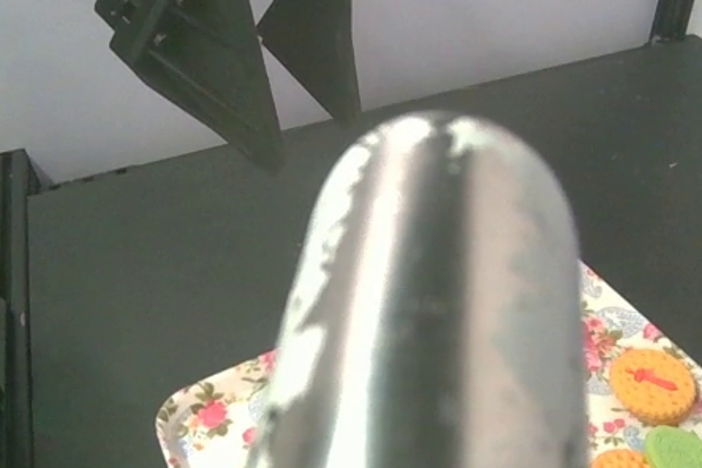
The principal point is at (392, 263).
Q: Provide the 3D position vector of the round golden cookie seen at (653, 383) in the camera's frame, axes x right, y down, z forward, in cm.
A: (15.2, 7.0, 39.6)
